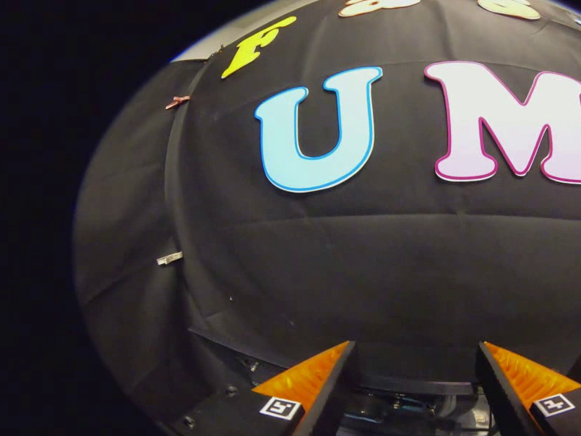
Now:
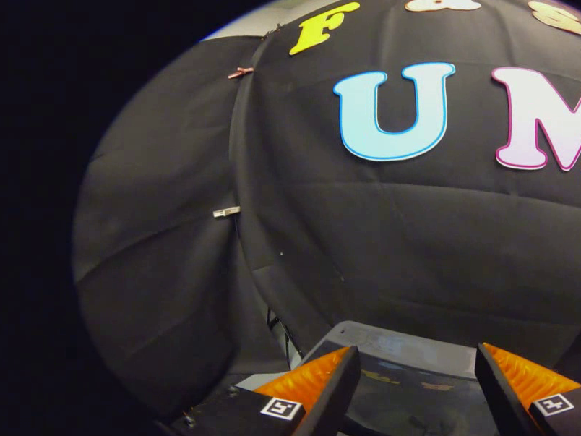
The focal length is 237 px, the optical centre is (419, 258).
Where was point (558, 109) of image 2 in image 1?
[505, 104]
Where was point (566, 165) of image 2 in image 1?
[520, 169]
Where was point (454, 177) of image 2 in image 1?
[388, 201]
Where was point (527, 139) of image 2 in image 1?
[470, 144]
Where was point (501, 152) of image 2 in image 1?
[441, 163]
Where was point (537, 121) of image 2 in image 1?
[481, 121]
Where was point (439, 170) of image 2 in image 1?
[372, 195]
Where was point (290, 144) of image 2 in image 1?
[220, 180]
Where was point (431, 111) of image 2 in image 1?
[356, 125]
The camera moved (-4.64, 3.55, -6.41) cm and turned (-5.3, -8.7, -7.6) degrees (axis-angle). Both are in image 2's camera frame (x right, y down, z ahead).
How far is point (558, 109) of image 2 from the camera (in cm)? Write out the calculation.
In image 1: (505, 104)
Lens distortion: too large to triangulate
Depth by eye ~ 32.3 cm
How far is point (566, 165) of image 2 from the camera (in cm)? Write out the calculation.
In image 1: (520, 169)
Lens distortion: too large to triangulate
Depth by eye ~ 37.7 cm
